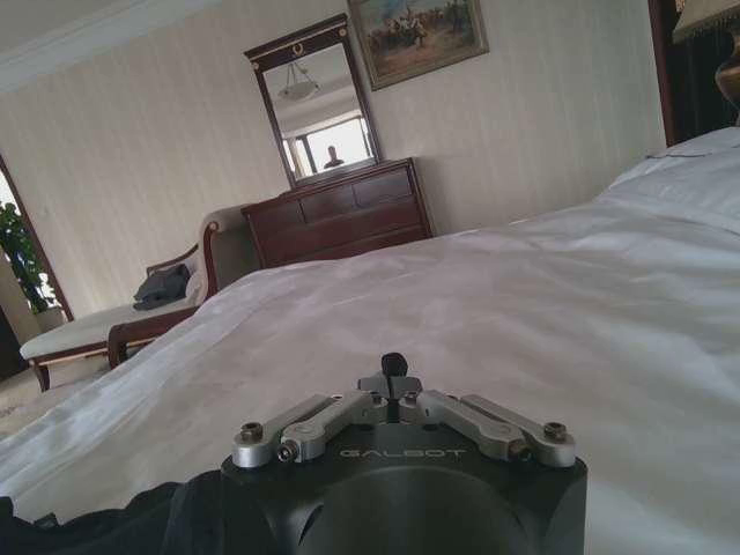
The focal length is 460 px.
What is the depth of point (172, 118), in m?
3.366
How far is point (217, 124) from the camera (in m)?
3.322
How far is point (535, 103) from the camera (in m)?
2.936
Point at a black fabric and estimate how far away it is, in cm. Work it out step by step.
Position in the image: (163, 288)
Edge pixels: (134, 296), (189, 278)
Size in pixels = sqrt((189 - 134)^2 + (296 - 278)^2) = 58 px
True size: about 41.5 cm
Depth = focal length * true size / size in pixels = 460 * 41.5 / 58 = 329.1 cm
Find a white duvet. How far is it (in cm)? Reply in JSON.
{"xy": [590, 317], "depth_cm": 50.1}
